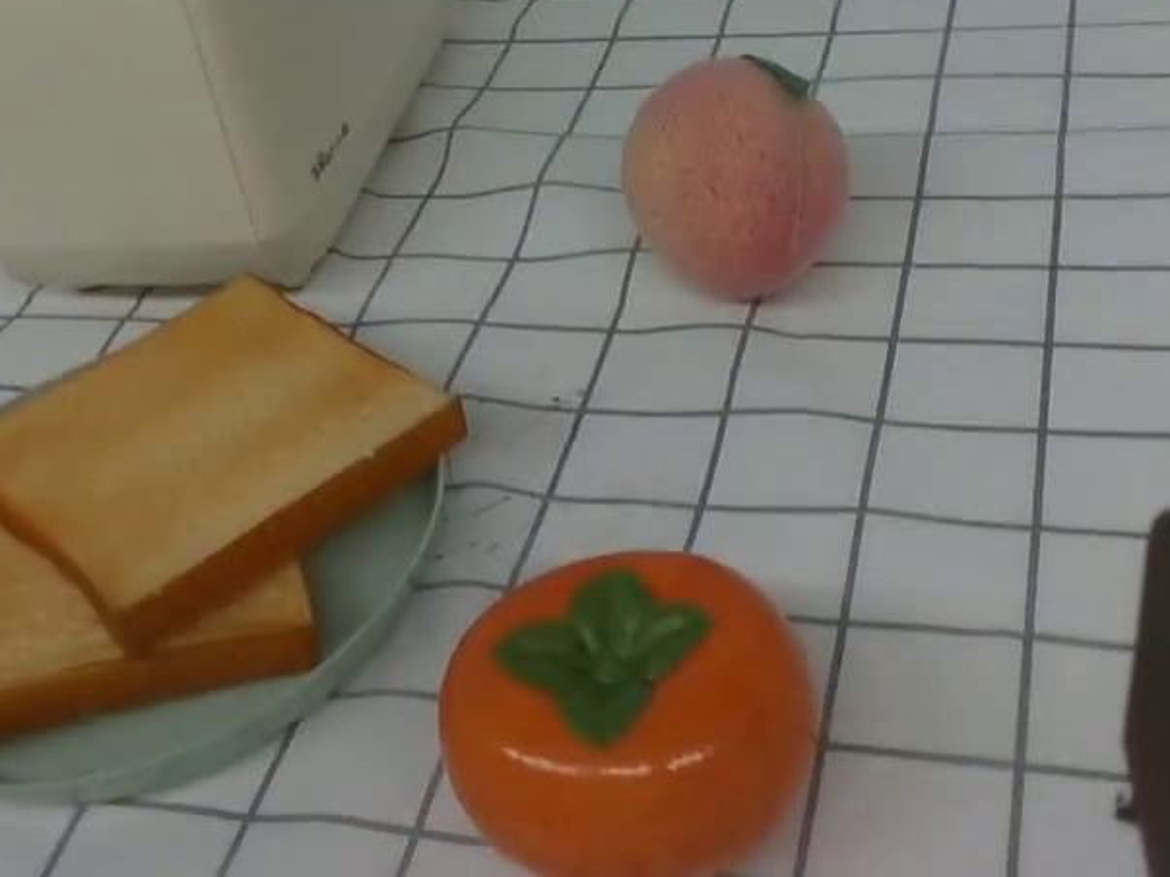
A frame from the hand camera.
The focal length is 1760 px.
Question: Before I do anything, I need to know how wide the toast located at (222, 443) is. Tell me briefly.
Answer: About 11.3 cm across.

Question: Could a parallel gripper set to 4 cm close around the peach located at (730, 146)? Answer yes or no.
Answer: no

